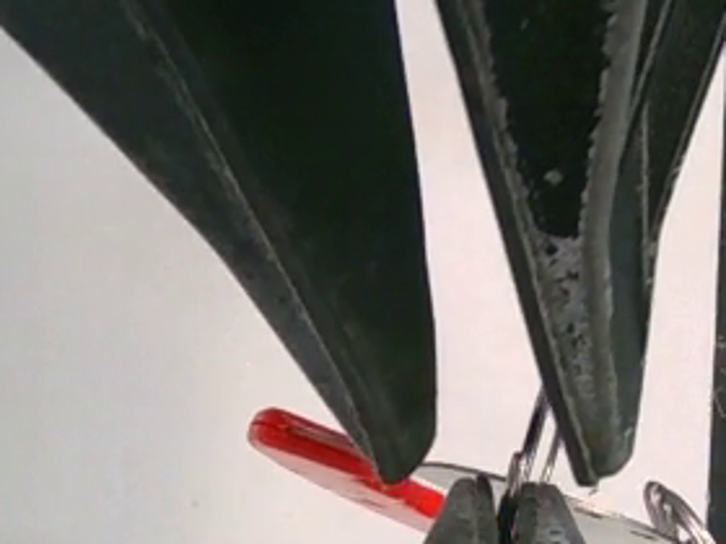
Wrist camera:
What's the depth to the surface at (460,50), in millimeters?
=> About 87 mm from the camera.
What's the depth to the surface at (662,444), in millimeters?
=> About 472 mm from the camera.
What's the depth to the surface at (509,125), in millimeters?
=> About 90 mm from the camera.
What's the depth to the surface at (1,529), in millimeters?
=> About 542 mm from the camera.
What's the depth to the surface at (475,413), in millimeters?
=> About 499 mm from the camera.
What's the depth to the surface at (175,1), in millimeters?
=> About 90 mm from the camera.
